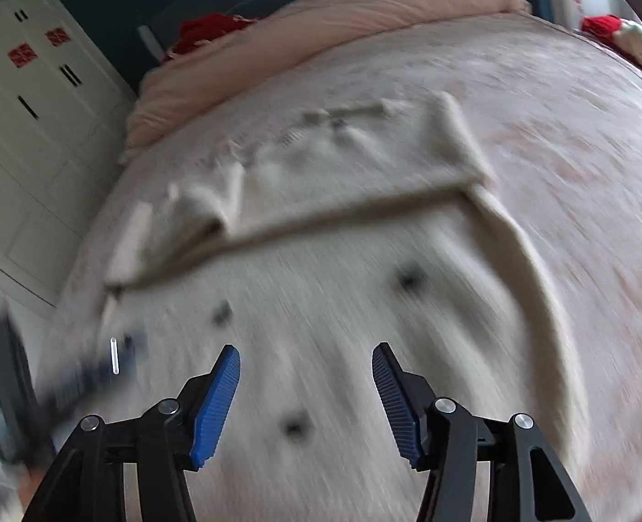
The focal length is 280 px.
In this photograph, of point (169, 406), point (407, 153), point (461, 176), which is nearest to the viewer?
point (169, 406)

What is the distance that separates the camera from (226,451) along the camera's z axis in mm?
162

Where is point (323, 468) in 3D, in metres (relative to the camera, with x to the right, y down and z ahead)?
(0.003, 0.127, 0.138)

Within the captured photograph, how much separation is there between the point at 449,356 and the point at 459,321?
0.96 inches

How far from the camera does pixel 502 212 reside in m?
0.187

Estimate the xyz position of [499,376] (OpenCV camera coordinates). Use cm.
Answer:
(10.7, 6.6, 13.3)

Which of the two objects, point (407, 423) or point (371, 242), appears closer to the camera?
point (407, 423)

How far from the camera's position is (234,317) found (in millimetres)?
230

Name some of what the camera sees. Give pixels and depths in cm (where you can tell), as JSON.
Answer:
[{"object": "pale pink bedspread", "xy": [580, 165]}, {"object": "rolled pink duvet", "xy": [350, 23]}, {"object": "cream sweater", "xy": [350, 321], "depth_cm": 19.6}]

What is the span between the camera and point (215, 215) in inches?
12.34

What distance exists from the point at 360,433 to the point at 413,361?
56 millimetres

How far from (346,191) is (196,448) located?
24.5cm

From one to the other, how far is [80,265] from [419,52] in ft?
3.162

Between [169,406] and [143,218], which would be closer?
[169,406]

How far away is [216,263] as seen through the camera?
11.32 inches

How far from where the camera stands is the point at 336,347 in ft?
0.617

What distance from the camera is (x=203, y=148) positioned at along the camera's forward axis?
0.548m

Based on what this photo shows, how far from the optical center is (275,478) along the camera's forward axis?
0.465ft
